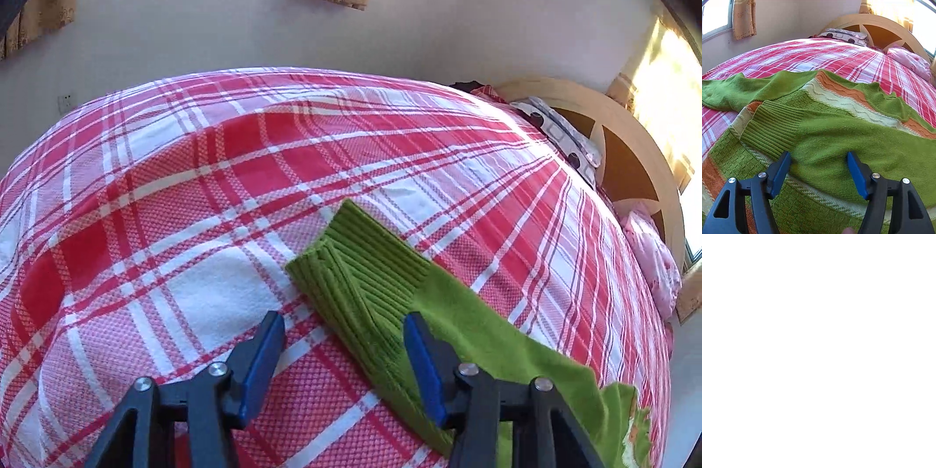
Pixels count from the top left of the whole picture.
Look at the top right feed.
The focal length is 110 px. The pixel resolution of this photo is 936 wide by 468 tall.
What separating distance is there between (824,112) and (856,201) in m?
0.12

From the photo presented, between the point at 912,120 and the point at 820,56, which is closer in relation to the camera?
the point at 912,120

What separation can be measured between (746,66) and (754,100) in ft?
0.93

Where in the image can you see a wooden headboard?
(880, 23)

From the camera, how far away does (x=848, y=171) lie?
97 mm

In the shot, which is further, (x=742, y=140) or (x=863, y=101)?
(x=863, y=101)

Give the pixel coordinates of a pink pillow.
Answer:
(911, 63)

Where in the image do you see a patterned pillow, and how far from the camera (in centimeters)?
[844, 36], 102.9 centimeters

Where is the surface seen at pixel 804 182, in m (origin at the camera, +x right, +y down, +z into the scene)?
(-0.013, 0.061, 0.089)

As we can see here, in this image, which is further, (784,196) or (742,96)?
(742,96)

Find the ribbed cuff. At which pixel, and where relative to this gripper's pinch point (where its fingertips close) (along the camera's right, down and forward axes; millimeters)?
(770, 130), offset (-58, -30, -3)

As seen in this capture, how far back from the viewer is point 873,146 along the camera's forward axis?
114 mm

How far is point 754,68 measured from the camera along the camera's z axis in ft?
0.94

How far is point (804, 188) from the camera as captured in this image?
84mm

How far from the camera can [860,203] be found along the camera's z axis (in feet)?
0.24

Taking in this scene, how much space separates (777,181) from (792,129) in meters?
0.07

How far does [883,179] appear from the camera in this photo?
0.06m

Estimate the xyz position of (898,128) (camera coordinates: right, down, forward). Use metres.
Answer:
(0.134, 0.017, 0.148)

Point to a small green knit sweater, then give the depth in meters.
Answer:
(835,126), 0.127 meters

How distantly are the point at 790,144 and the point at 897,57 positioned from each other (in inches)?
49.17

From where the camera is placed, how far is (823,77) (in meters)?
0.22

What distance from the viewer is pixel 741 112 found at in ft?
0.41
